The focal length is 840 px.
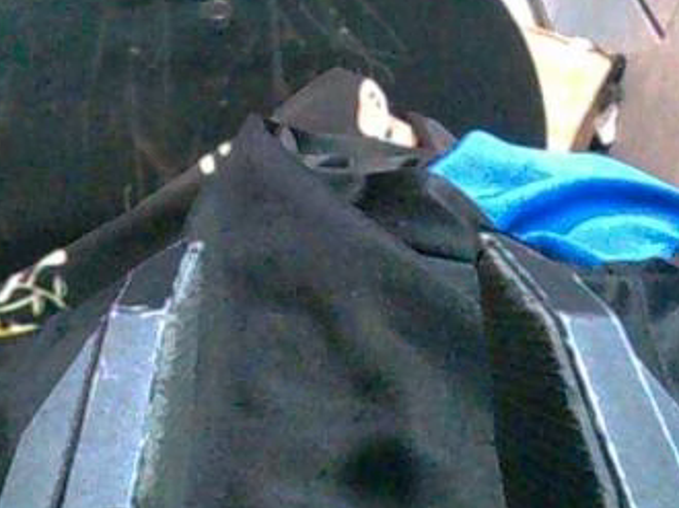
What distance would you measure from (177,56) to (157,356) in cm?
32.7

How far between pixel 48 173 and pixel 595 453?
1.072 ft

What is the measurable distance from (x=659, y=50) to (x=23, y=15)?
1093mm

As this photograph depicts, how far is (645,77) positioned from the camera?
128.5 centimetres

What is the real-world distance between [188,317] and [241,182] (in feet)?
0.408

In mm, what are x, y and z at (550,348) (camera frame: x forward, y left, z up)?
(88, -20, -9)

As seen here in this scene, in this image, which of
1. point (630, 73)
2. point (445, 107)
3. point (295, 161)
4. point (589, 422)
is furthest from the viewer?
point (630, 73)

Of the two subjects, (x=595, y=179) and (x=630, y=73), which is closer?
(x=595, y=179)

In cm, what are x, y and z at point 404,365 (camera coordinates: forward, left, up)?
(16.7, -1.2, -2.1)

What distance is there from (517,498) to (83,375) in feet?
0.155

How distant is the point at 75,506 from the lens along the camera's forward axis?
2.76 inches

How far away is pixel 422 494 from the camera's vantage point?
0.488ft

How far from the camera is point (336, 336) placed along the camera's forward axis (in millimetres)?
177

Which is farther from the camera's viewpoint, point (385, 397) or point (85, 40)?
point (85, 40)

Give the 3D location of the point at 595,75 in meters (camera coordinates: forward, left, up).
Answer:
(1.332, -0.391, 0.277)

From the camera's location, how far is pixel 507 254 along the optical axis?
0.104m

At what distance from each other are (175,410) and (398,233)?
0.123 m

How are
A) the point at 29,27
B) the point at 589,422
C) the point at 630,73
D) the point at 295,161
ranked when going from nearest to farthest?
the point at 589,422 < the point at 295,161 < the point at 29,27 < the point at 630,73

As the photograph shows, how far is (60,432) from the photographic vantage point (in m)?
0.077

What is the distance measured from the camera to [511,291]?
99 mm

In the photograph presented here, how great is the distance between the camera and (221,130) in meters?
0.403

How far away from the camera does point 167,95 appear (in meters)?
0.388
